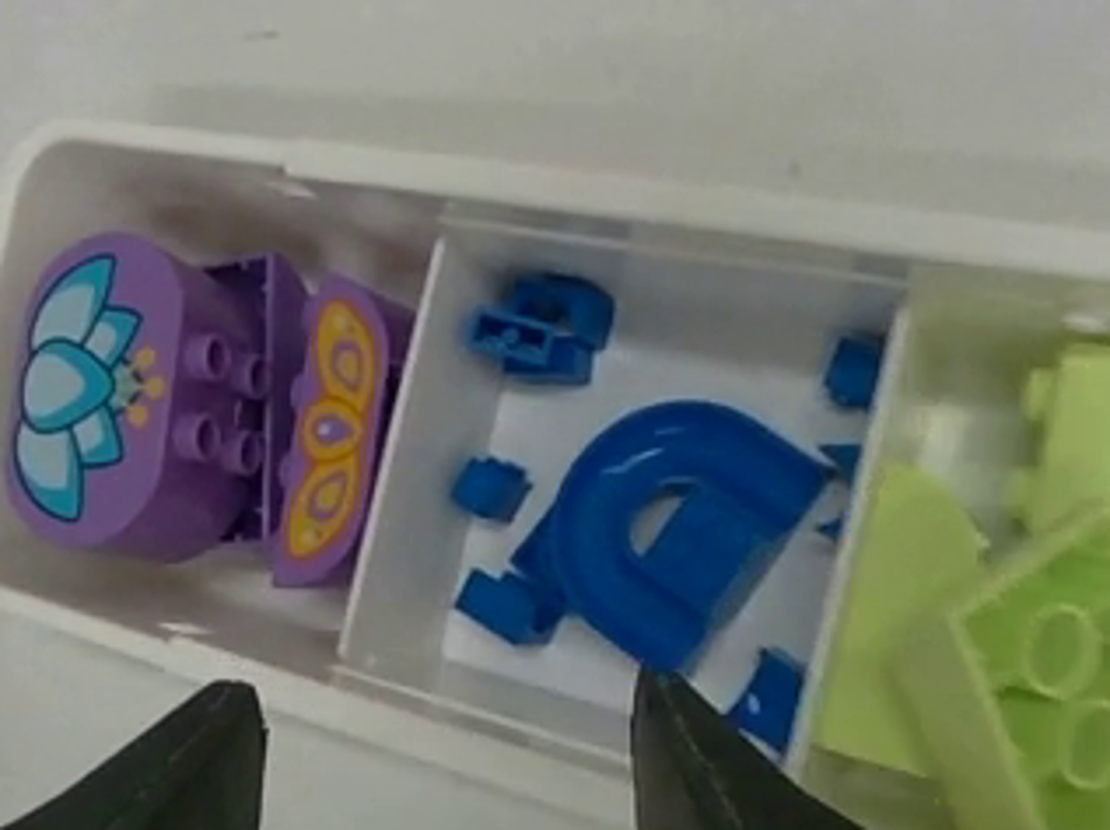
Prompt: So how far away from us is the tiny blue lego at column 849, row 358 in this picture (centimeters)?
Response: 25.0 centimeters

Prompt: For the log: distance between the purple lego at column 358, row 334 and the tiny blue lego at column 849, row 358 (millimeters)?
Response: 92 millimeters

